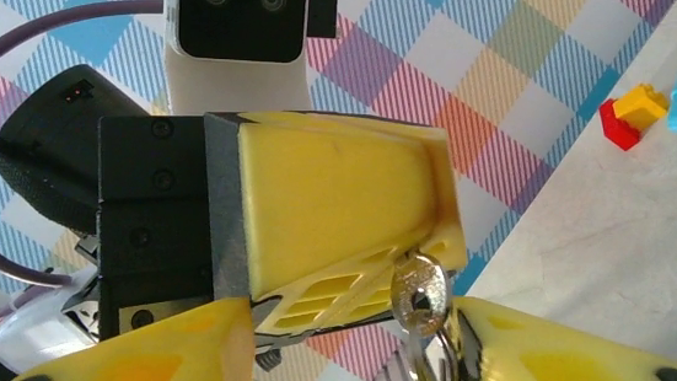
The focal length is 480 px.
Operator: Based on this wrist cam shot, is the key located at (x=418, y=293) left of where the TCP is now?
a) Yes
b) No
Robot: b)
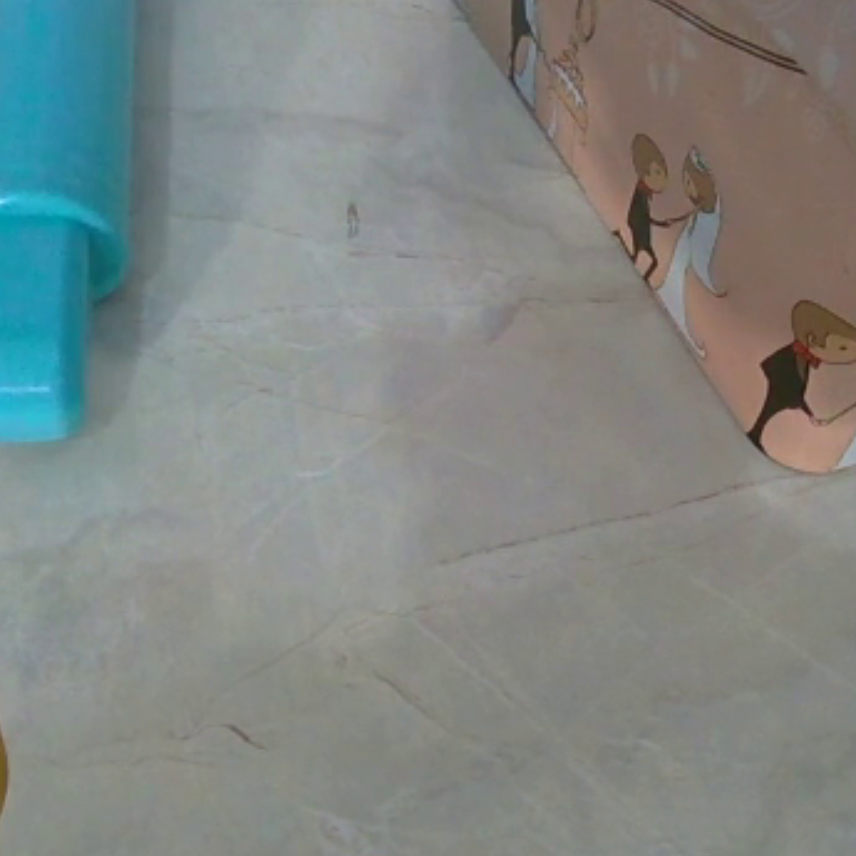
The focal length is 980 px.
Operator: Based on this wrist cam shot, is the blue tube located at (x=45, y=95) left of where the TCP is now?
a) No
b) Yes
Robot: b)
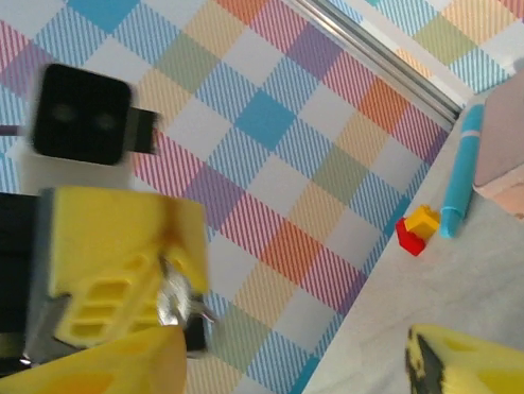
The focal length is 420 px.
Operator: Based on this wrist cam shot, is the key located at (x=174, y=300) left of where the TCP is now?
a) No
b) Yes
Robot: b)
